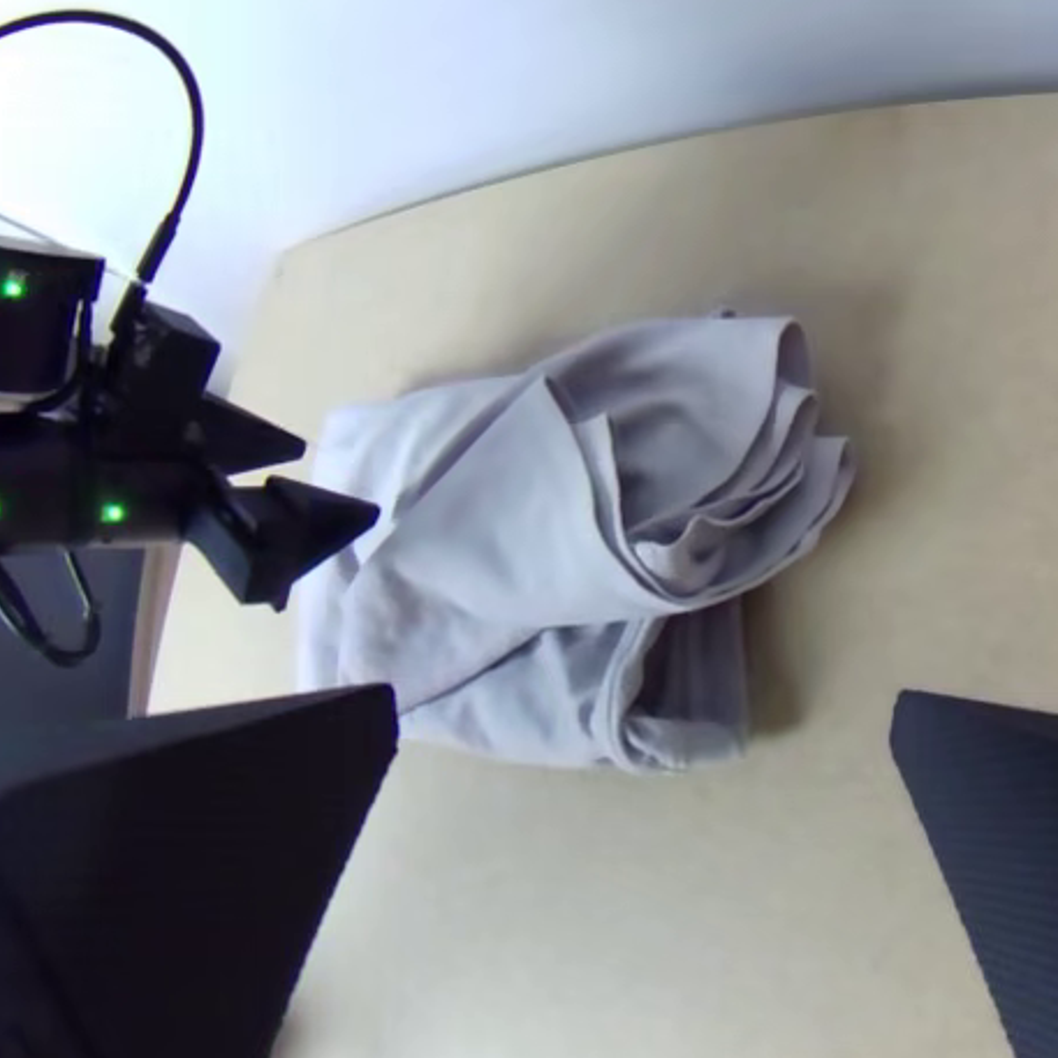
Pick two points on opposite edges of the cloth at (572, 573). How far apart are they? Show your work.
Physical size ≈ 17.5 cm
Edges: (565, 765), (582, 344)
Apparent size = sqrt((582 - 565)^2 + (765 - 344)^2) = 421 px
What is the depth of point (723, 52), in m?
0.37
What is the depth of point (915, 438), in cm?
28.9
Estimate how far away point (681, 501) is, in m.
0.29
